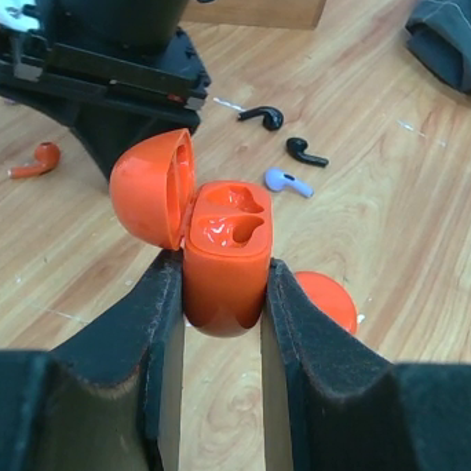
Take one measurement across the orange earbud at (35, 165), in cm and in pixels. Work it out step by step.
Real span ~ 2.9 cm
Endpoints: (21, 178), (57, 147)
Span in pixels = sqrt((57 - 21)**2 + (178 - 147)**2) = 48 px
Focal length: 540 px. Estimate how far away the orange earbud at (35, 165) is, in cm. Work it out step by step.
Distance = focal length * real span / span in pixels = 540 * 2.9 / 48 = 32.6 cm
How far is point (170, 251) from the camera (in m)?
0.137
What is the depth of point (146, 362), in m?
0.084
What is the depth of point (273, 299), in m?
0.108
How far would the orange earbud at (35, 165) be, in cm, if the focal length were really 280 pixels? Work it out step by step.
Distance = focal length * real span / span in pixels = 280 * 2.9 / 48 = 16.9 cm
